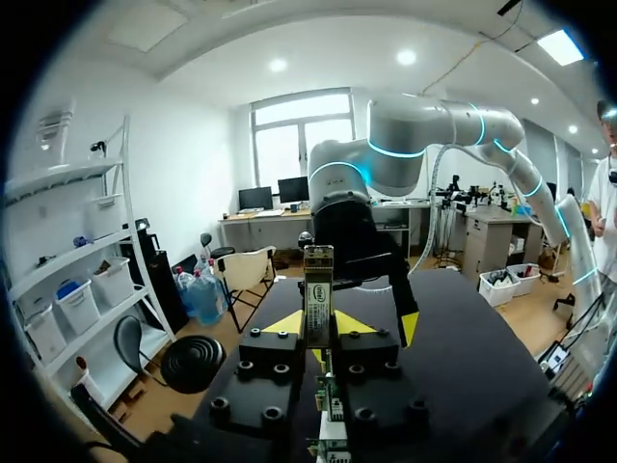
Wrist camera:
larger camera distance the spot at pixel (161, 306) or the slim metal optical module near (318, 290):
The spot at pixel (161, 306)
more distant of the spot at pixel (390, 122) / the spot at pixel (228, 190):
The spot at pixel (228, 190)
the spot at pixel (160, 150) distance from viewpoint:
1.6 m
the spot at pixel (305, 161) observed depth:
3.0 m
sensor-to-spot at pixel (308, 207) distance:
2.8 m
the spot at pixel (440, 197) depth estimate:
2.3 m
